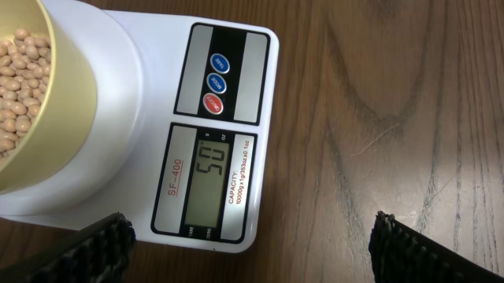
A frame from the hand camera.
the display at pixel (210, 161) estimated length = 51 millimetres.
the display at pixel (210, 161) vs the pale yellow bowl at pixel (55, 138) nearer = The pale yellow bowl.
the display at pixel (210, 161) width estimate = 20 millimetres.
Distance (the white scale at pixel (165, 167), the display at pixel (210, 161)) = 28 millimetres.
